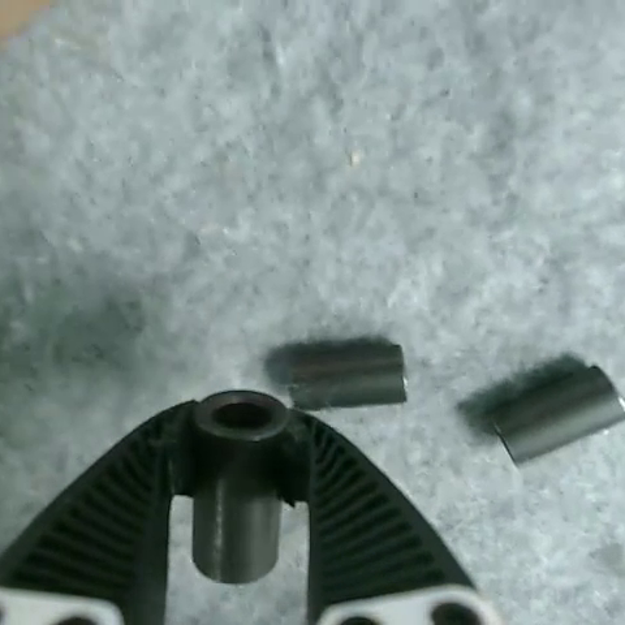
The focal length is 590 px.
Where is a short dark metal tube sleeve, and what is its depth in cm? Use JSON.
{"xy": [229, 537], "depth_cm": 11.2}
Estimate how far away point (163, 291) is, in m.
0.18
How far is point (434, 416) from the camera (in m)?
0.18
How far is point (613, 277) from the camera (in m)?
0.17
